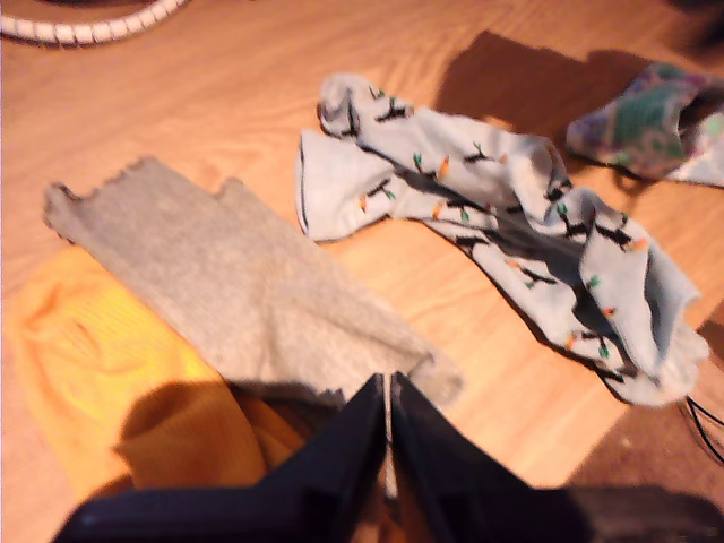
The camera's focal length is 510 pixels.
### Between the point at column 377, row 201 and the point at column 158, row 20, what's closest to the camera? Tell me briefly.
The point at column 377, row 201 sits closer.

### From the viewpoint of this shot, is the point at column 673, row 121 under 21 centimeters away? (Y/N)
N

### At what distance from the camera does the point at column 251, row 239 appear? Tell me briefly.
About 29.4 centimeters from the camera.

